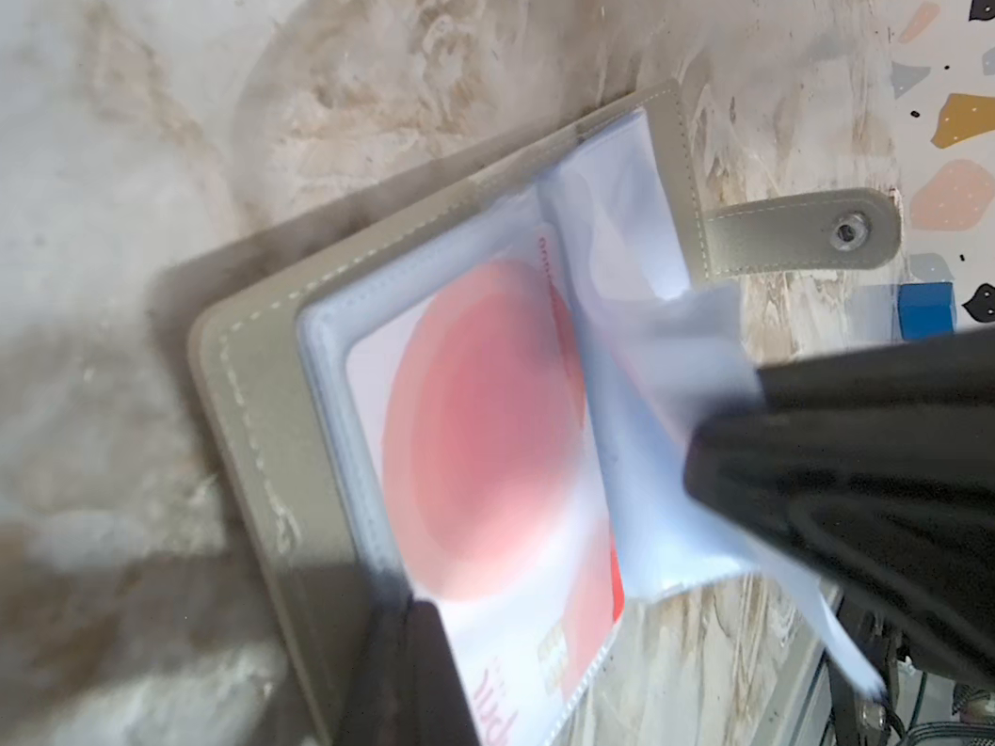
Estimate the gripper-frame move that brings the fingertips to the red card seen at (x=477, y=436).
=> To land the fingertips on the red card seen at (x=477, y=436), translate the gripper 0.5 inches to the right, 0.7 inches up and 1.0 inches forward.
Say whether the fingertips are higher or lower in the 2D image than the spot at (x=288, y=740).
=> In the 2D image, the fingertips appear higher than the spot at (x=288, y=740).
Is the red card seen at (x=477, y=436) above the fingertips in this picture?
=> Yes.
